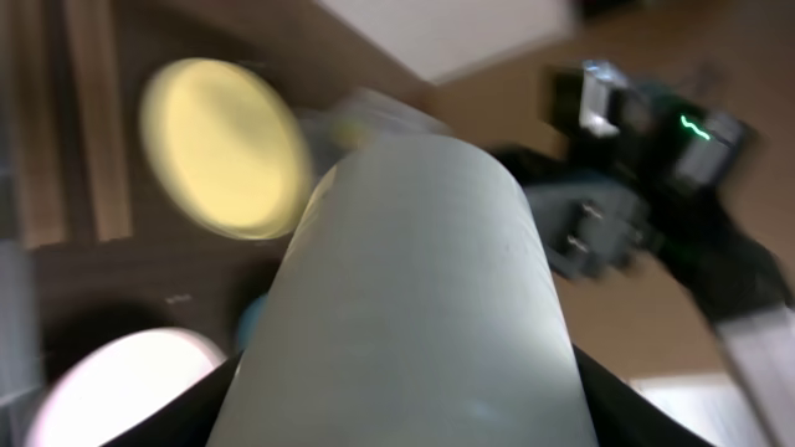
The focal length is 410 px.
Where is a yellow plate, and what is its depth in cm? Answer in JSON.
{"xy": [225, 148], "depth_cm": 40.5}
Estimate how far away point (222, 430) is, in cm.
6.2
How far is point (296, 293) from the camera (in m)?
0.079
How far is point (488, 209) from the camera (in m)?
0.094
